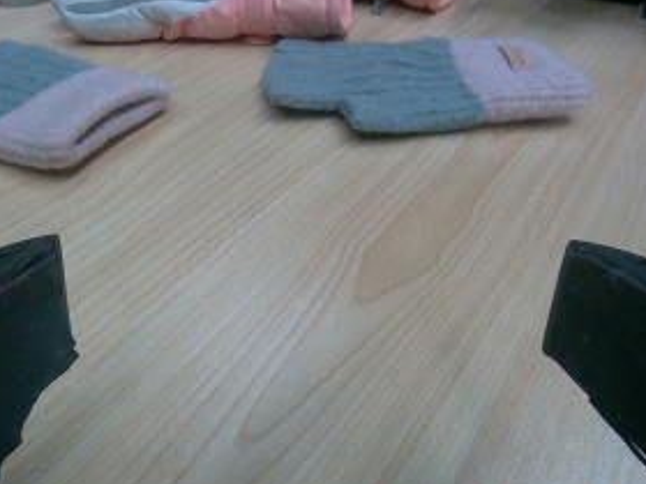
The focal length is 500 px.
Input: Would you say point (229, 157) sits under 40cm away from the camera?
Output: Yep.
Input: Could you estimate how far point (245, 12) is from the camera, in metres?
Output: 0.304m.
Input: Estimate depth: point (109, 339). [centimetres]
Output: 14.7cm.
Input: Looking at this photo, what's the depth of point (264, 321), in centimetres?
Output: 15.7cm.
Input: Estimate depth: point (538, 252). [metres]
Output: 0.190m.
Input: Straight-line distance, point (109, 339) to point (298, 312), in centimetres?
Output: 6.0cm.
